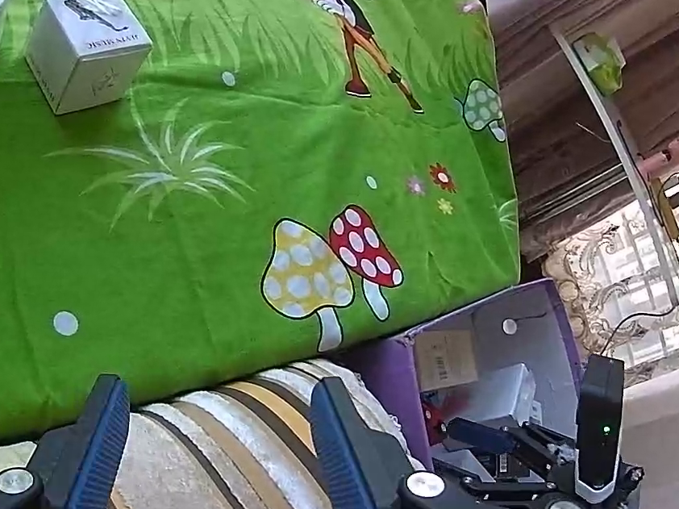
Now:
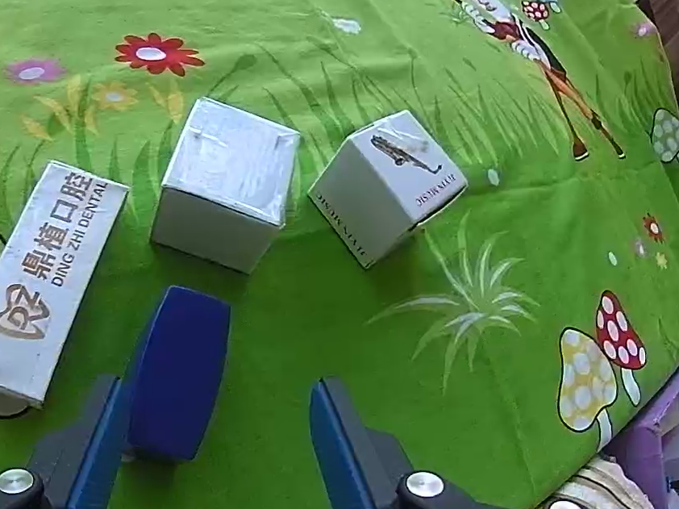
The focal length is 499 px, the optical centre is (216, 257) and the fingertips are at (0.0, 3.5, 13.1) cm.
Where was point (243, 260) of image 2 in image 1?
out of view
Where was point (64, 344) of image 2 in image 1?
out of view
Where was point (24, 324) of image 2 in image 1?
out of view
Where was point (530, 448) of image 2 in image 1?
[215, 309]
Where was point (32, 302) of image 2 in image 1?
out of view
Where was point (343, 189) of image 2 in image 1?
[42, 43]
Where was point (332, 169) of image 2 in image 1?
[36, 29]
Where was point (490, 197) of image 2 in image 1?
[220, 93]
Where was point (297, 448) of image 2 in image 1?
out of view
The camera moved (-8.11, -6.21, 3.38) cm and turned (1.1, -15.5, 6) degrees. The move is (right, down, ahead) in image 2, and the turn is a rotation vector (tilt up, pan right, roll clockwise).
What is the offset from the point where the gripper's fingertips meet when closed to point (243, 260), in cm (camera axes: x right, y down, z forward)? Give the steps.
In image 1: out of view, so can't triangulate
Estimated depth ≈ 17.7 cm
Right of the camera = (x − centre x) × depth ÷ focal length = (243 − 216) × 17.7 ÷ 499 = 1.0 cm
Down from the camera = (y − centre y) × depth ÷ focal length = (260 − 257) × 17.7 ÷ 499 = 0.1 cm
From the fingertips = (right, down, depth) − fingertips = (1.0, 0.1, 17.7) − (0.0, 3.5, 13.1) = (1.0, -3.4, 4.6) cm
Between the fingers? no
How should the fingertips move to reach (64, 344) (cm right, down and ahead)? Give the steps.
In image 1: out of view, so can't triangulate
Estimated depth ≈ 14.3 cm
Right of the camera ≈ -4.5 cm
Down from the camera ≈ 2.6 cm
From the fingertips = (right, down, depth) − fingertips = (-4.5, 2.6, 14.3) − (0.0, 3.5, 13.1) = (-4.5, -0.9, 1.2) cm
Between the fingers? maybe
